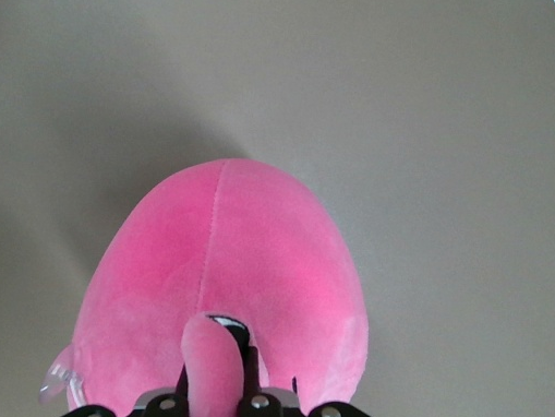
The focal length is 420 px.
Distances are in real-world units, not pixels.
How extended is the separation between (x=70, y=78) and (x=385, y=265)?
0.310 meters

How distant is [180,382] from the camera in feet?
0.426

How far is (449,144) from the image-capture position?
36.9 centimetres

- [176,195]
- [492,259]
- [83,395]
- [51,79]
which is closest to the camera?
[83,395]

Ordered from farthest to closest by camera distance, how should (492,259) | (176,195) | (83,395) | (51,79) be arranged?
(492,259) > (51,79) > (176,195) > (83,395)

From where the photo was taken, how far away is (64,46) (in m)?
0.337

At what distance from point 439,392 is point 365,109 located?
10.22 inches

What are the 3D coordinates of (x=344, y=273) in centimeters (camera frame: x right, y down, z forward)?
(3.1, 3.1, 20.1)

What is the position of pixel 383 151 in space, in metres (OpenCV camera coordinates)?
(0.089, -0.048, 0.365)

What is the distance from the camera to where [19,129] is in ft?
1.111

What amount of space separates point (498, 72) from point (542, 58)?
1.52 inches

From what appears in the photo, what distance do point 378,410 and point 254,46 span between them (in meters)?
0.336

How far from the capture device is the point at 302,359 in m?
0.175

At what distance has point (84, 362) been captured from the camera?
159mm

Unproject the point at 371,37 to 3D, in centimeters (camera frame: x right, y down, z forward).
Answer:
(7.8, -14.2, 35.7)

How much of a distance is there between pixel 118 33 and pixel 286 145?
16.6 cm

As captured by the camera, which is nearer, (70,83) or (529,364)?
(70,83)

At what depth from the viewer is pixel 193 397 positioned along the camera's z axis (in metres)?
0.120

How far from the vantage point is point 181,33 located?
34.4cm

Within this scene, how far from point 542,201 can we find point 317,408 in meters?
0.350

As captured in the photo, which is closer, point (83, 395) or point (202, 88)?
point (83, 395)

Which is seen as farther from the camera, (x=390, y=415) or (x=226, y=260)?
(x=390, y=415)

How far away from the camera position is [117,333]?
15.9 centimetres
